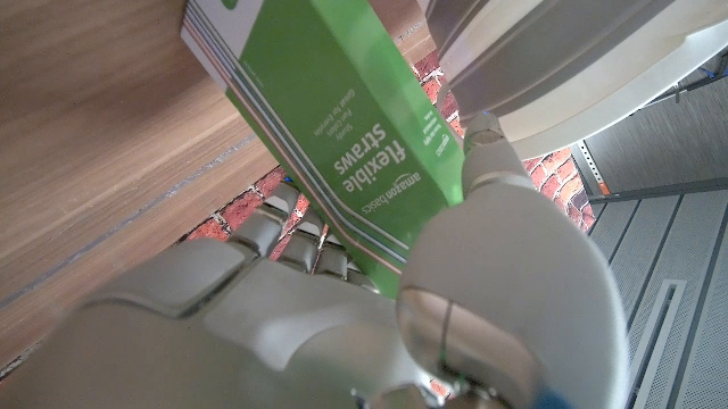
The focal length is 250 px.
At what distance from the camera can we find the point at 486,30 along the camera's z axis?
0.22 meters

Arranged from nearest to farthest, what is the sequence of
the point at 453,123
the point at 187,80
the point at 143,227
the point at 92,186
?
1. the point at 187,80
2. the point at 92,186
3. the point at 143,227
4. the point at 453,123

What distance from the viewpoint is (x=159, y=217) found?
0.34m

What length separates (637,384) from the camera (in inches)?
44.42

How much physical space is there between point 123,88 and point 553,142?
28.8 cm

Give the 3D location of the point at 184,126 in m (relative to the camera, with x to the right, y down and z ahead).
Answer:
(-0.154, -0.068, 0.213)

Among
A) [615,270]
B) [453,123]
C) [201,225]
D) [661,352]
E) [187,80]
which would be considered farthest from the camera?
[615,270]

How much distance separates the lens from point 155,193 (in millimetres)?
273

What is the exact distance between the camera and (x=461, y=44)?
250 millimetres

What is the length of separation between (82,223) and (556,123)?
406 millimetres

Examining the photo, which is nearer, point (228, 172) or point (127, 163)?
point (127, 163)

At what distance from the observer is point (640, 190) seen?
1857 millimetres

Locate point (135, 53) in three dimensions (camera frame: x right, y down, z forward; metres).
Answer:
(-0.120, -0.076, 0.131)

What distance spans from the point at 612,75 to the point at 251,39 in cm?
23.0

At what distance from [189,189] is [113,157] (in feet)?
0.53

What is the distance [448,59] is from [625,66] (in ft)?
0.51

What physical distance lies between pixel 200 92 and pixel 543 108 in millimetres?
265

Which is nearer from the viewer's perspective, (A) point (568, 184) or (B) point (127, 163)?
(B) point (127, 163)

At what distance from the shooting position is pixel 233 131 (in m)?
0.28

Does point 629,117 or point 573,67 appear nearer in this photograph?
point 573,67

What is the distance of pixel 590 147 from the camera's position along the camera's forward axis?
1890 millimetres

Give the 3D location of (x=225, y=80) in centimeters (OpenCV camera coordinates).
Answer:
(-7.7, -6.6, 13.6)

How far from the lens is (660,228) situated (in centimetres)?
159.6
